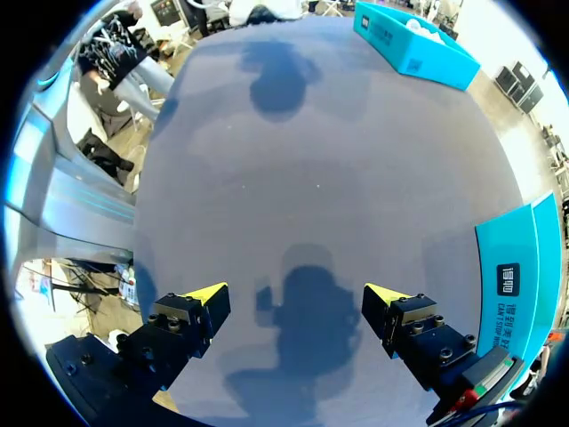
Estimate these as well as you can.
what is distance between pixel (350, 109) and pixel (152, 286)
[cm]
47.7 cm
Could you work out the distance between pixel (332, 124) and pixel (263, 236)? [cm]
21.6 cm
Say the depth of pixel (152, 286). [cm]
23.9 cm
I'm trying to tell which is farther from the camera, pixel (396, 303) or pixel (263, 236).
pixel (263, 236)
